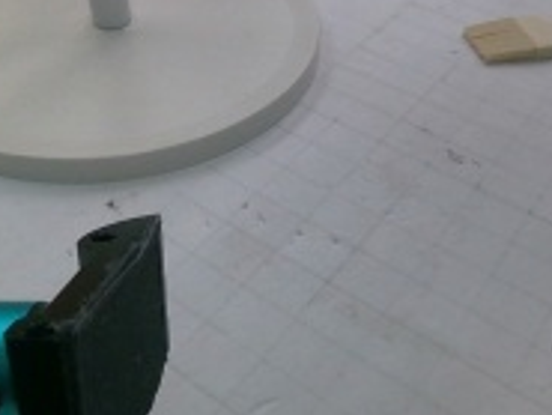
How far back from the spot at pixel column 129, row 383 is the spot at pixel column 395, row 246 along the optical axis in centimetres? Reply in plain English.
The extra depth of the spot at pixel column 395, row 246 over the spot at pixel column 129, row 383 is 15.7 centimetres.
How far back from the spot at pixel column 34, row 117 is the spot at pixel column 138, row 10 along the optical axis in centimetres? Reply in plain English.
The extra depth of the spot at pixel column 138, row 10 over the spot at pixel column 34, row 117 is 6.0 centimetres.
How far back from the spot at pixel column 249, row 335 is the spot at pixel column 231, row 111 along the optical axis in centimetres? Reply in plain English.
The extra depth of the spot at pixel column 231, row 111 over the spot at pixel column 249, row 335 is 6.5 centimetres.
How far back from the lens is the spot at pixel column 105, row 4 in centimetres? Reply in plain English.
The camera depth at the spot at pixel column 105, row 4 is 31.5 centimetres.
Tell me how far it is between the spot at pixel column 138, row 10 and the spot at pixel column 34, row 117. (in centimetres) Reply in plain English.
The direct distance between the spot at pixel column 138, row 10 and the spot at pixel column 34, row 117 works out to 9.3 centimetres.
